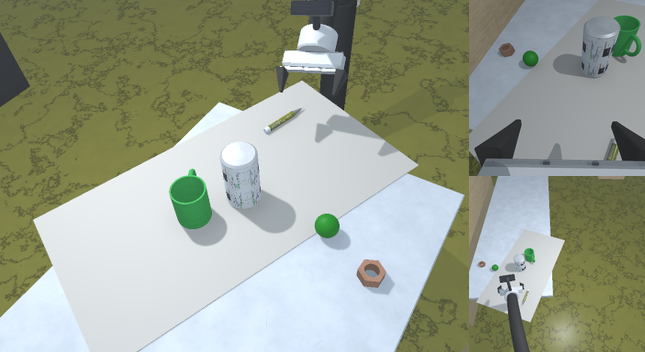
Q1. Let me check the distance from the surface at (x=633, y=54) to the mug at pixel (x=627, y=36). Give it in millimetres.
A1. Roughly 46 millimetres.

Q2. What's the camera depth reading for the can at pixel (x=598, y=44) in millimetres?
A2. Looks like 226 millimetres.

Q3. Work out how far the ball at pixel (x=530, y=58) is from the camera's viewpoint. Give it in millimetres.
A3. It's roughly 326 millimetres from the lens.

Q4. For this image, is the camera closer to the surface at (x=567, y=132) or not, when compared with the nut at pixel (x=508, y=52)? Reply YES or NO.
A4. YES

Q5. What is the distance between the nut at pixel (x=508, y=52) and the ball at pixel (x=530, y=58), measured point to point in millimetres?
A5. I get 103 millimetres.

Q6. Camera distance of the surface at (x=602, y=119) in millimetres?
A6. The surface at (x=602, y=119) sits about 258 millimetres away.

Q7. Determine the distance from the can at pixel (x=598, y=44) to the surface at (x=507, y=56). Give it in millimetres.
A7. Looks like 288 millimetres.

Q8. Camera-to-mug at pixel (x=627, y=36) range in millimetres?
A8. The depth is 286 millimetres.

